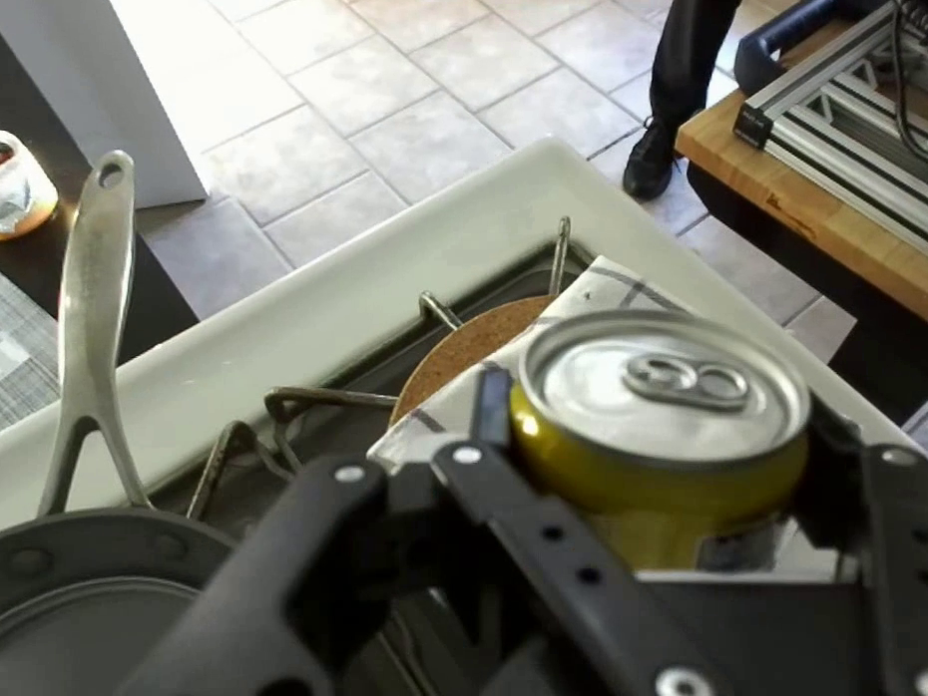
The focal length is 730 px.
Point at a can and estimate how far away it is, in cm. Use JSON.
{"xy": [661, 408], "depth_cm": 14.0}
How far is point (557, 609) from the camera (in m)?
0.081
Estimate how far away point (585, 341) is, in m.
0.160
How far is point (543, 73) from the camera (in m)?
2.074
